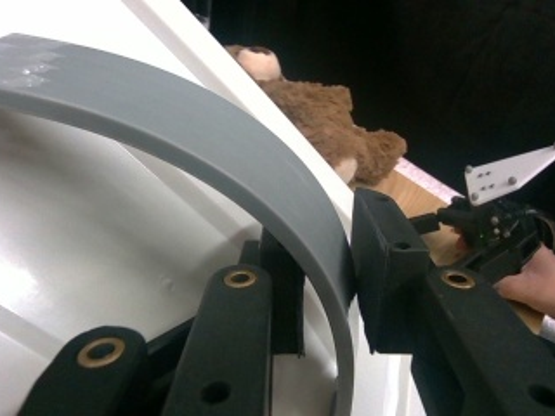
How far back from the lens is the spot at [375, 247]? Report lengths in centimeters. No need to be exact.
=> 8 centimetres
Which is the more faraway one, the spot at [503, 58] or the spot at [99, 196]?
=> the spot at [503, 58]
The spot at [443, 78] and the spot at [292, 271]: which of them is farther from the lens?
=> the spot at [443, 78]
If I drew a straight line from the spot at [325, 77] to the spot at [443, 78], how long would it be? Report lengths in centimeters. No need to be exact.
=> 41 centimetres
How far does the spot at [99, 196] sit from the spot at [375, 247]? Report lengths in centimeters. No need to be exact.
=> 7 centimetres
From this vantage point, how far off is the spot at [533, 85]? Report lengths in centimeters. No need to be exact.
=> 102 centimetres
